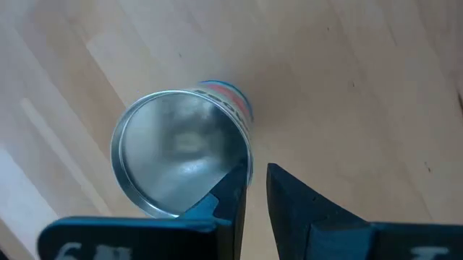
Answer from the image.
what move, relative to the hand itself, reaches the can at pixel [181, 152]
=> 1.6 inches to the left, 0.0 inches up and 0.9 inches forward
